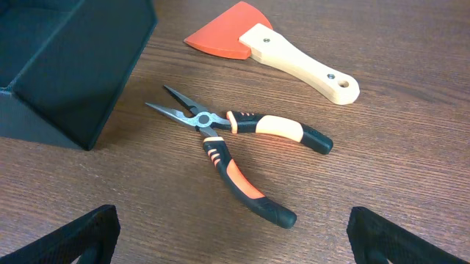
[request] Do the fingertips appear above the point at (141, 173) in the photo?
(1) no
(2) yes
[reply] 1
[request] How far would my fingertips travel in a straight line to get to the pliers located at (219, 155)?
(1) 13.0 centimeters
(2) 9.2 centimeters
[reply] 2
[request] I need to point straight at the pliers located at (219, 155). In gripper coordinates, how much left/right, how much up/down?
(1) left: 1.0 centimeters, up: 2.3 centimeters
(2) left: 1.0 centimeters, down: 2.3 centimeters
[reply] 2
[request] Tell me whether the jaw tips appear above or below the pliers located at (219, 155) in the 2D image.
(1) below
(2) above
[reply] 1
